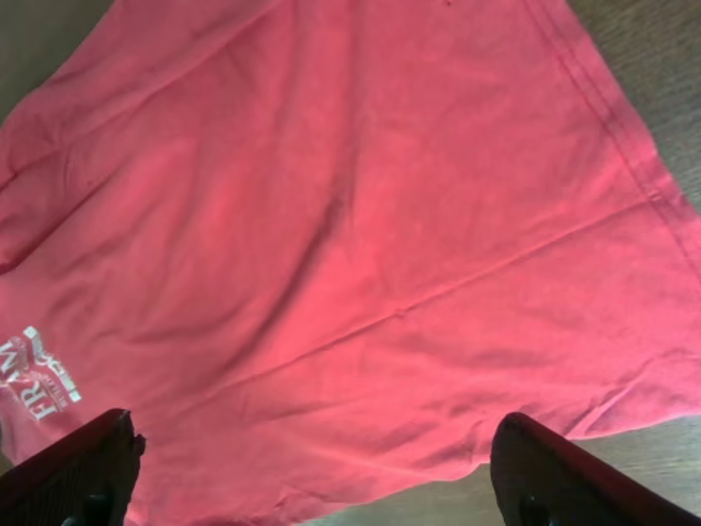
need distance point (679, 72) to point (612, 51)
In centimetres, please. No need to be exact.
3cm

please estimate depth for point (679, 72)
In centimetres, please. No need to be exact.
24cm

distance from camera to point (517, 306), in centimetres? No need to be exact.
30cm

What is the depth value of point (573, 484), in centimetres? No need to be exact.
7cm

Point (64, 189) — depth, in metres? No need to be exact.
0.39m

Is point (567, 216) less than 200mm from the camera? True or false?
false

